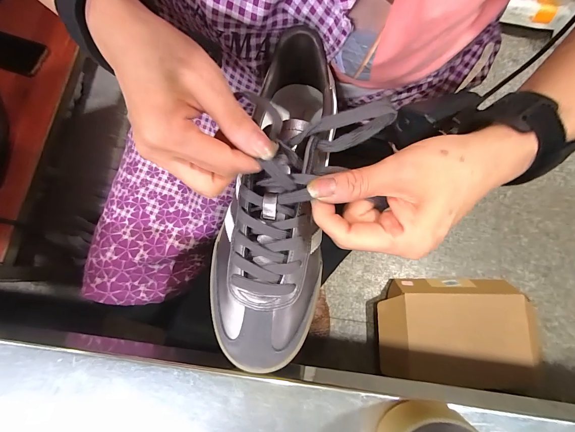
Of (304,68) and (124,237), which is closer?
(304,68)

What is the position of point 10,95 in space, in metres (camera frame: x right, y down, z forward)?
(-0.573, -0.249, 0.586)

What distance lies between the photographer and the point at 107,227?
1.239 ft

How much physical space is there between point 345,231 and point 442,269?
0.91 m

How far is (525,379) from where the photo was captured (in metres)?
0.85

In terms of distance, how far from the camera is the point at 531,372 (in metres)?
0.86

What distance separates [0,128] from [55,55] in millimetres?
193

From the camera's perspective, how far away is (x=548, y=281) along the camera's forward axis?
0.95m

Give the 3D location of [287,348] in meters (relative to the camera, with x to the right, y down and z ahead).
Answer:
(0.000, 0.097, 0.207)

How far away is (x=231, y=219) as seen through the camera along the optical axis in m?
0.24

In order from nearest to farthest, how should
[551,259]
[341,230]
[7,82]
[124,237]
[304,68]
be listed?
[341,230] → [304,68] → [124,237] → [7,82] → [551,259]

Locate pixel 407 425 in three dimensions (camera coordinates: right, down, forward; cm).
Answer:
(8.0, 13.9, 18.8)

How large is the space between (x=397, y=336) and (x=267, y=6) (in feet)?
2.85

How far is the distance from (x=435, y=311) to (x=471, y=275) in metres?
0.22

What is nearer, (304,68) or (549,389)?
(304,68)

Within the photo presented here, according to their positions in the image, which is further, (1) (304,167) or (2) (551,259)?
(2) (551,259)

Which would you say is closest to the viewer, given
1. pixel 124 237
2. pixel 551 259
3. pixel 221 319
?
pixel 221 319

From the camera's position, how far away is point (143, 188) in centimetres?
37.2

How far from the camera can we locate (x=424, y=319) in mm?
836

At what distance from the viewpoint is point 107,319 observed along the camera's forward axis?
94.1 centimetres

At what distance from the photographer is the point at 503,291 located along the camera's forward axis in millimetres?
861

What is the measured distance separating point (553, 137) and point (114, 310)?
1153 mm

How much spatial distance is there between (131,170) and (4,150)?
40.0 cm
